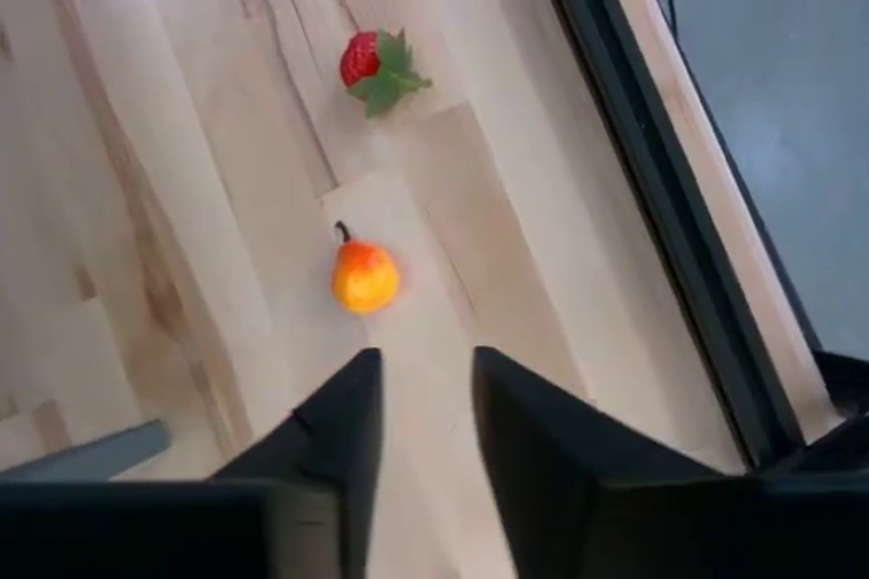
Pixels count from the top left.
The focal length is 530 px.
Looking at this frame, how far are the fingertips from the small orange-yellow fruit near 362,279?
About 13.0 cm.

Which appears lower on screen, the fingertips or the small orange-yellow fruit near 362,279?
The fingertips.

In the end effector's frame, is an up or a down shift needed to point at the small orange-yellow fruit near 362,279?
Down.

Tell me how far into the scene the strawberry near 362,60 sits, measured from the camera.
About 23.2 cm.

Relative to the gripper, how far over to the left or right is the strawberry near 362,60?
Left: 2.3 cm.

